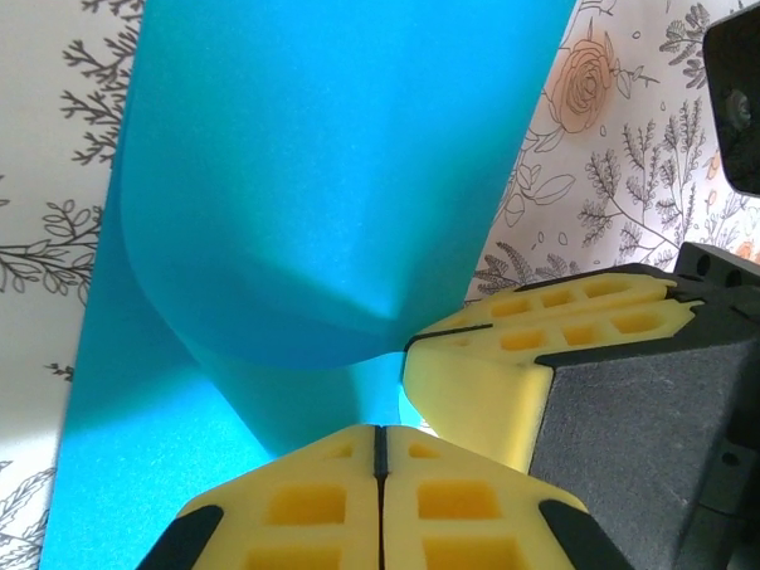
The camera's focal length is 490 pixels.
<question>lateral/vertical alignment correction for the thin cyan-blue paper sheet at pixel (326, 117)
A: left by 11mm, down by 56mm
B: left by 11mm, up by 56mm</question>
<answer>B</answer>
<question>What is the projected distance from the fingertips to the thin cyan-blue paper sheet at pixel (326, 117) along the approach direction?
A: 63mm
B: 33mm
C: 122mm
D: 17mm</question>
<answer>B</answer>
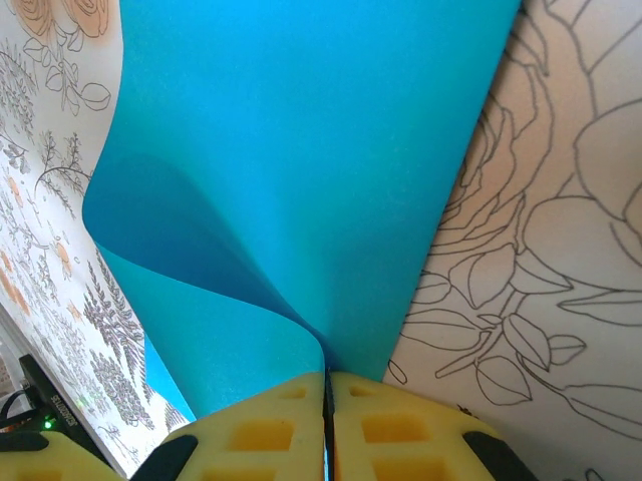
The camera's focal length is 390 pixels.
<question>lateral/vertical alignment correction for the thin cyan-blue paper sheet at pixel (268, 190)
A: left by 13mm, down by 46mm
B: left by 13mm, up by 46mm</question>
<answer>B</answer>
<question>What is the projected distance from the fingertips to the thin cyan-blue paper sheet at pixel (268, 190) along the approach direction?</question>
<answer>9mm</answer>
